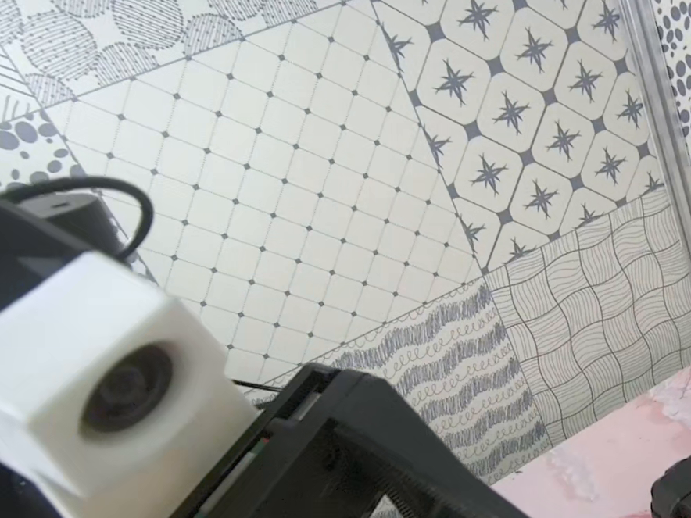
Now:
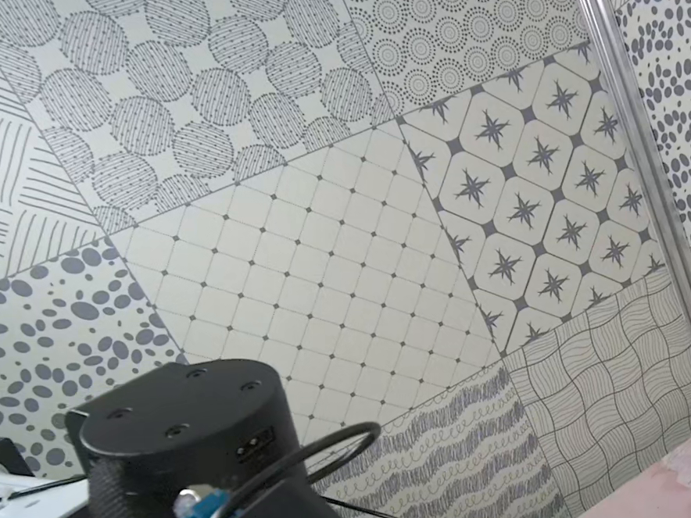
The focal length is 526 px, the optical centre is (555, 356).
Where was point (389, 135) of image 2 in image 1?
[360, 13]
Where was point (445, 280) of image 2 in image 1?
[423, 184]
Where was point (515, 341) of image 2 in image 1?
[498, 258]
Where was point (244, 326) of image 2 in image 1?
[200, 221]
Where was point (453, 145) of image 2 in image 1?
[433, 30]
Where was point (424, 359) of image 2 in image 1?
[399, 271]
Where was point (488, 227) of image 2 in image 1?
[471, 129]
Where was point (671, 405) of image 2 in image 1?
[663, 336]
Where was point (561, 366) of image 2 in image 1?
[547, 288]
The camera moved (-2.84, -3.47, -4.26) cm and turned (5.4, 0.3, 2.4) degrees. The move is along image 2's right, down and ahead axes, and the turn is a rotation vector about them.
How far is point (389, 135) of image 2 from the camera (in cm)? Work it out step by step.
Same point in image 1: (360, 13)
Lens distortion: small, but non-square pixels can throw off triangulation
Depth ≈ 69.0 cm
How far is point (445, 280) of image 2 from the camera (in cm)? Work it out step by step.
Same point in image 1: (423, 184)
Lens distortion: small, but non-square pixels can throw off triangulation
Depth ≈ 74.6 cm
